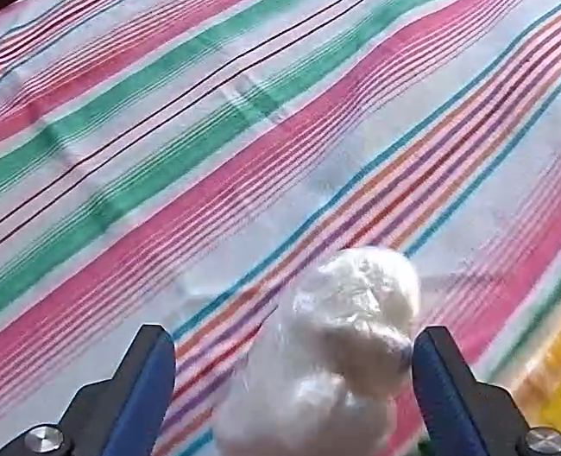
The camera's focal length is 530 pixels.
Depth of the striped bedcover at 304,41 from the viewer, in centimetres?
22 centimetres
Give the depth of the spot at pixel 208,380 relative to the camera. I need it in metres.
0.15 metres
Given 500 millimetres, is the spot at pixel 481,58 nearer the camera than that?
Yes
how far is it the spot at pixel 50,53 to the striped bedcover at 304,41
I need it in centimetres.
12 centimetres
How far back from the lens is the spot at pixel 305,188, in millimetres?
186 millimetres
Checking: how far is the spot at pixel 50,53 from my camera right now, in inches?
9 inches
